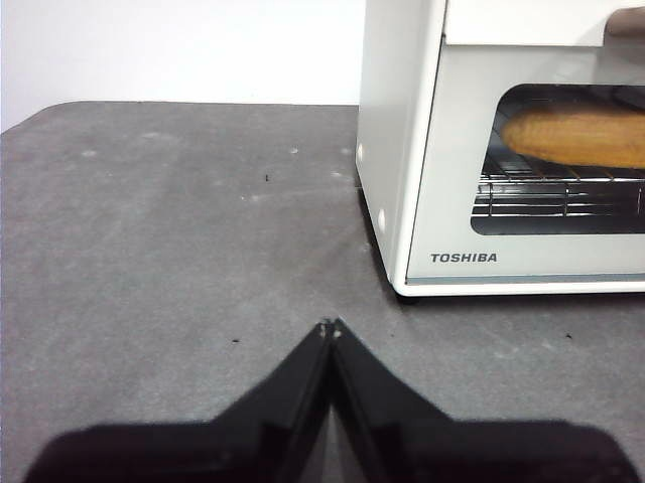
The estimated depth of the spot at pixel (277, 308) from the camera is 12.4 inches.
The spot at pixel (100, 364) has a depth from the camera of 10.5 inches.
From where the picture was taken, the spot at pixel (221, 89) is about 27.8 inches away.
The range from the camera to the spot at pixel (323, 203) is 17.4 inches.
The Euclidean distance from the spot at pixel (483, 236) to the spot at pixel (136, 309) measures 9.0 inches.
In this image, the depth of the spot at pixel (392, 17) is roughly 10.8 inches.
